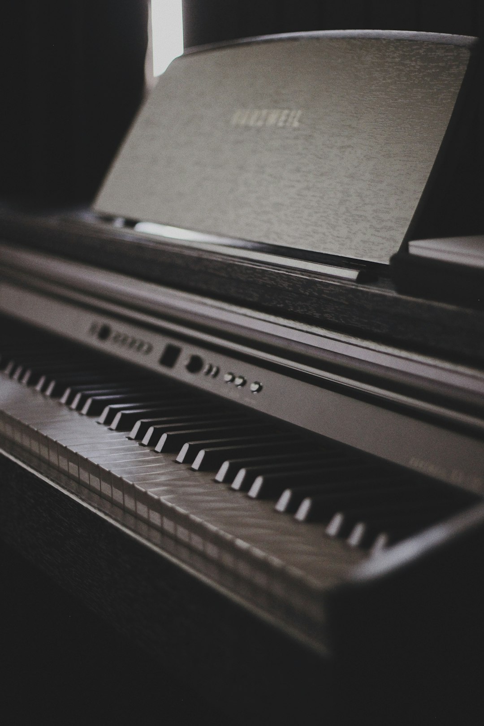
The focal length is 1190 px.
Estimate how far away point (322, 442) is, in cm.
75.5
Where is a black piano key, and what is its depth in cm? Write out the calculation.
Location: (364, 499)
Edges: (296, 512), (435, 492)
Apparent size = √((435 - 296)² + (512 - 492)²) = 140 px
Real size ≈ 8.0 cm
Depth = focal length × real size / apparent size = 1190 × 8.0 / 140 = 68.0 cm
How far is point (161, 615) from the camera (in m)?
0.723
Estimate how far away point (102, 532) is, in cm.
76.5
